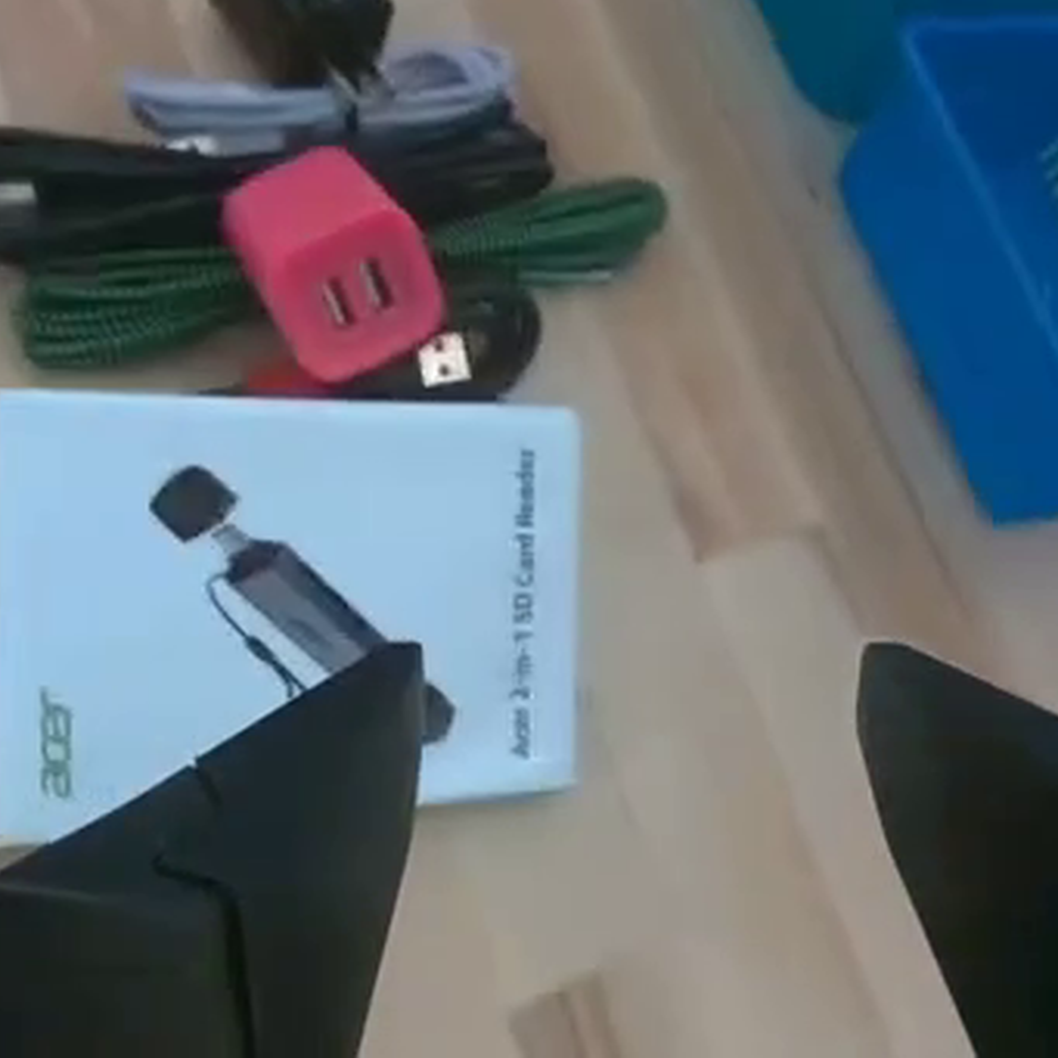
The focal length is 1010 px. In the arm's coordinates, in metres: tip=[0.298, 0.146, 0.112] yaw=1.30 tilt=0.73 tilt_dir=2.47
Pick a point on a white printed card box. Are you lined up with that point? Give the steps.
White printed card box: pixel (283, 612)
Spot straight below the gripper: (407, 753)
Gap right in the image ≈ -0.032 m
Gap up in the image ≈ 0.025 m
Image right, in the arm's axes = (cos(yaw), sin(yaw)) = (cos(1.30), sin(1.30)) = (0.267, 0.964)
Image up, in the arm's axes = (-sin(yaw), cos(yaw)) = (-0.964, 0.267)
Move = gap right × image right + gap up × image up = -0.032 × (0.267, 0.964) + 0.025 × (-0.964, 0.267) = (-0.033, -0.024) m
Target = tip + move = (0.298, 0.146) + (-0.033, -0.024) = (0.265, 0.122) m
Distance to move = √((-0.033)² + (-0.024)²) = 0.041 m
Lined up (within 0.02 m)? 0.041 ≥ 0.02, so no
